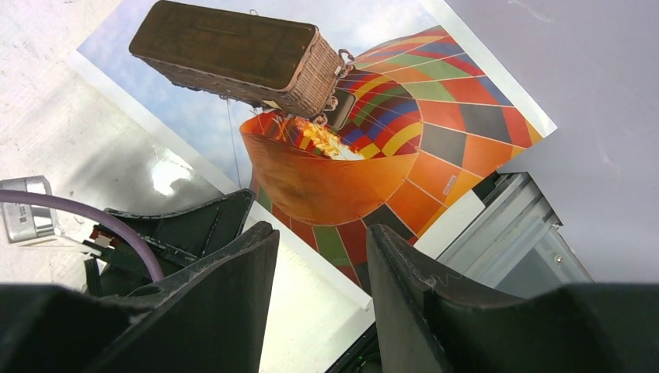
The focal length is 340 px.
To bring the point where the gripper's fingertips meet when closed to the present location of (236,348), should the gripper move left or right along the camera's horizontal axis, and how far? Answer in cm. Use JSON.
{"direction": "left", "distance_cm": 2.1}

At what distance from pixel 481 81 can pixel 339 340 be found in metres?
0.340

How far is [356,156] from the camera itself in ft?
1.247

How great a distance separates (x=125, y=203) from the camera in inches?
13.34

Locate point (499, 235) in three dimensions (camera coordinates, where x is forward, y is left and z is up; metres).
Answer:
(0.429, -0.221, -0.063)

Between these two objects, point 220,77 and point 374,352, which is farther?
point 374,352

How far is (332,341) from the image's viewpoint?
0.402 metres

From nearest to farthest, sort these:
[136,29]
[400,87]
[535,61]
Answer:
[535,61] → [136,29] → [400,87]

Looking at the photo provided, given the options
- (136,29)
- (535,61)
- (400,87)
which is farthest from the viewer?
(400,87)

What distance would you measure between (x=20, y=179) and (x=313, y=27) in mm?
281

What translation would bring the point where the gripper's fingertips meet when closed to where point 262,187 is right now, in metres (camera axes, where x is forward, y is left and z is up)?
(0.215, 0.067, 0.017)

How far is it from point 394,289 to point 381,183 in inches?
11.84

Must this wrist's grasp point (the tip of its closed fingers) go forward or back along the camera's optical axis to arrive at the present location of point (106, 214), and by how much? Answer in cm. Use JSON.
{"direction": "forward", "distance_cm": 7.9}

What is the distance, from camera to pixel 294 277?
1.256ft

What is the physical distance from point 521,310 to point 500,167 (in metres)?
0.437

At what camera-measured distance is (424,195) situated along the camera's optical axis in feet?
1.318

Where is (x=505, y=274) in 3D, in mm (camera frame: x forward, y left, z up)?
(438, -234, -116)

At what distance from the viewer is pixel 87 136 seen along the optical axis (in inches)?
12.80

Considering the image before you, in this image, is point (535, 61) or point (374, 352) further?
point (374, 352)

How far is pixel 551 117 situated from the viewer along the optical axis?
1.007 ft

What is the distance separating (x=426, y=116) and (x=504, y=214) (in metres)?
0.167

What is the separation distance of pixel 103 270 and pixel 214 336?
233mm

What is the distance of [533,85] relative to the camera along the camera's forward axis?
29.2cm

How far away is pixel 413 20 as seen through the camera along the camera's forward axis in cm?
36.8

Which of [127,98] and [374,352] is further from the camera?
[374,352]

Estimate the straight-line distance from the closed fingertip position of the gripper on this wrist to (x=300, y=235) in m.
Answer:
0.234

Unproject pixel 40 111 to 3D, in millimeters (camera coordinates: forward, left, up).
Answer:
(314, 271, 71)
